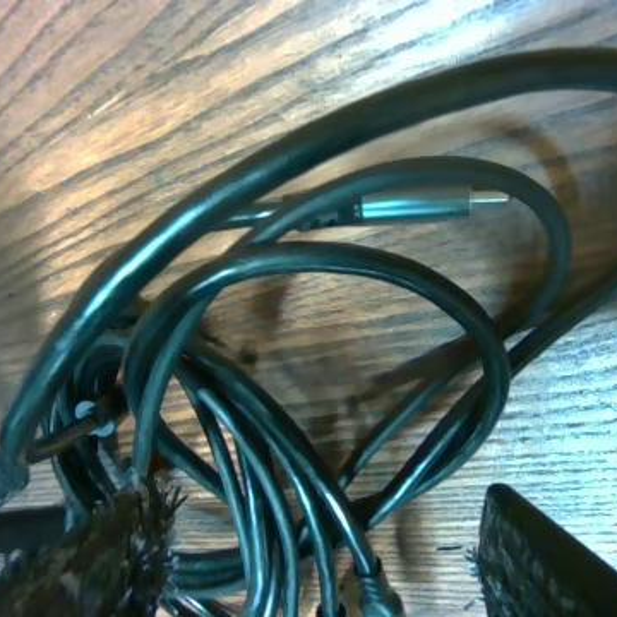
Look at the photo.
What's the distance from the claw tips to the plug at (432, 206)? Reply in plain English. Straight-line range from the fingertips to the plug at (432, 206): 5.7 centimeters.
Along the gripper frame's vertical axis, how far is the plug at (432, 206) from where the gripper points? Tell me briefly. It's 4.5 centimeters up in the gripper's frame.
